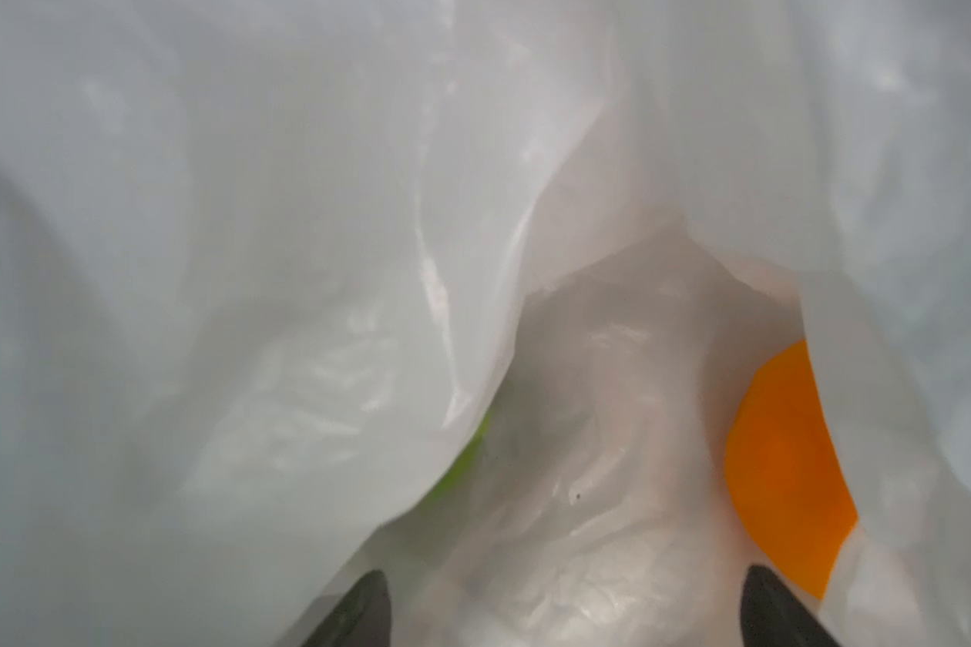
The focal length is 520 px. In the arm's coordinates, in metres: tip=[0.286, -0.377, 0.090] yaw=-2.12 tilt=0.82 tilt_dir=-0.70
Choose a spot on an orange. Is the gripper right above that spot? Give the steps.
Orange: pixel (784, 477)
Spot straight below the gripper: (516, 551)
Gap right in the picture: about 0.075 m
Gap up in the picture: about 0.020 m
Picture right, in the arm's axes = (cos(yaw), sin(yaw)) = (cos(-2.12), sin(-2.12)) = (-0.522, -0.853)
Picture up, in the arm's axes = (-sin(yaw), cos(yaw)) = (0.853, -0.522)
Move = gap right * picture right + gap up * picture up = 0.075 * (-0.522, -0.853) + 0.020 * (0.853, -0.522) = (-0.022, -0.074) m
New position = tip + move = (0.286, -0.377) + (-0.022, -0.074) = (0.264, -0.451) m
Length of the move = sqrt((-0.022)^2 + (-0.074)^2) = 0.077 m
Lined up (within 0.02 m)? 0.077 >= 0.02, so no
